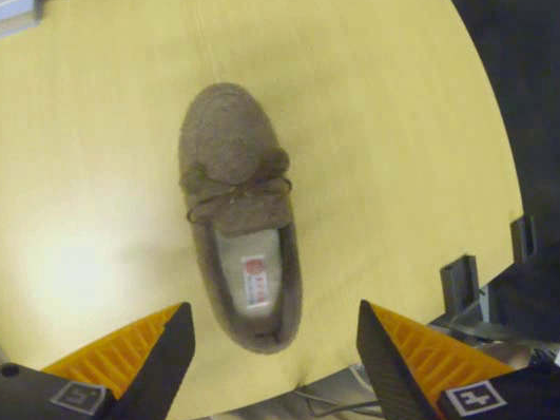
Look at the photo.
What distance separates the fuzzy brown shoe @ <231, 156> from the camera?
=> Depth: 23.7 centimetres.
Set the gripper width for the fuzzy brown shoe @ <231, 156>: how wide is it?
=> That'd be about 6.9 centimetres.
